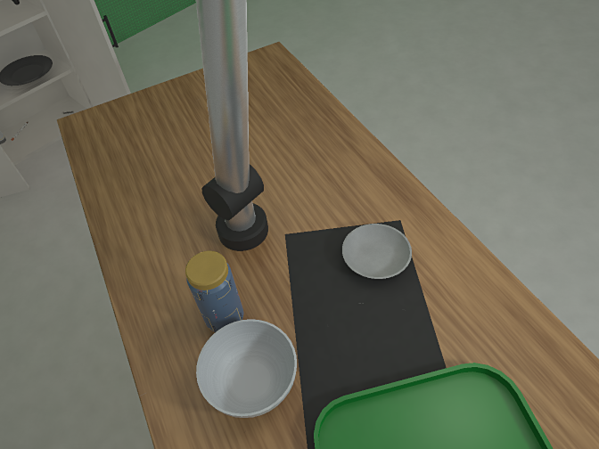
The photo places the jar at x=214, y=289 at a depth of 0.644m.
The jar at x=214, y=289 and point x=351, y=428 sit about 0.251m from each other.
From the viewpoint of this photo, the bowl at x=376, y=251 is 0.805m away.
